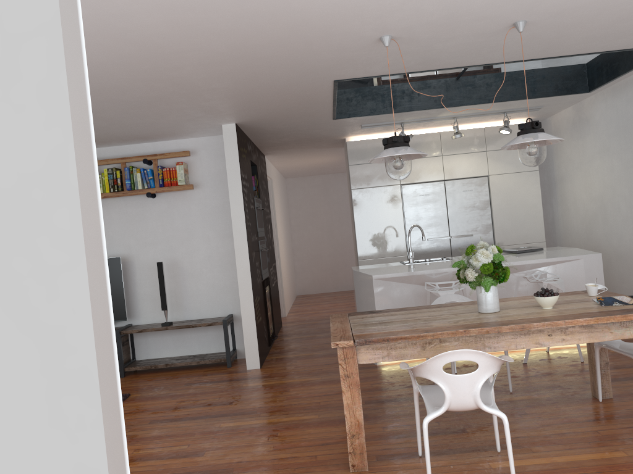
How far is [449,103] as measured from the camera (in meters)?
5.78

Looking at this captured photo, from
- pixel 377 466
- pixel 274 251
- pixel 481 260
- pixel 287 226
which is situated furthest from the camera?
pixel 287 226

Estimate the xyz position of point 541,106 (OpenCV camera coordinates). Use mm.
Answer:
(2576, -1495, 6266)

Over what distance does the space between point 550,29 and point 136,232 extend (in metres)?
4.56

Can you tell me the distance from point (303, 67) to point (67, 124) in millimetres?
2970

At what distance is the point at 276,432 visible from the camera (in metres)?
3.73

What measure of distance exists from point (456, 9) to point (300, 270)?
29.2ft

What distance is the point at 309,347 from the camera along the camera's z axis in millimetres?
6376

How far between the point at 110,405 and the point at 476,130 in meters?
6.55

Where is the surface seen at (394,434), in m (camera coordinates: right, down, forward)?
(0.50, 1.26, 3.50)

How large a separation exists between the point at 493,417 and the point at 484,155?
4.57 metres

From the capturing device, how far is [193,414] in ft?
14.1

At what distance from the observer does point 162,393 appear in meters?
5.01

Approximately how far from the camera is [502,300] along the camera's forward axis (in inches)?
149

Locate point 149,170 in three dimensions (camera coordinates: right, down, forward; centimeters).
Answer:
(-182, -73, 597)

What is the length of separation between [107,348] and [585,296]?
3.31 m

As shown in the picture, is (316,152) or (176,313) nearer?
(176,313)

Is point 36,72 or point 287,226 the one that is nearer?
point 36,72

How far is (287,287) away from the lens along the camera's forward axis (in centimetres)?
967

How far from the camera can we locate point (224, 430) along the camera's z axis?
12.7 ft

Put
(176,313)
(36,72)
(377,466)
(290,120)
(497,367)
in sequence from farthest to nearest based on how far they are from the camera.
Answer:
1. (176,313)
2. (290,120)
3. (377,466)
4. (497,367)
5. (36,72)

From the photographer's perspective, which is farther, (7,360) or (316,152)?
(316,152)

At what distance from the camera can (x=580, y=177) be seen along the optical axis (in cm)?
641
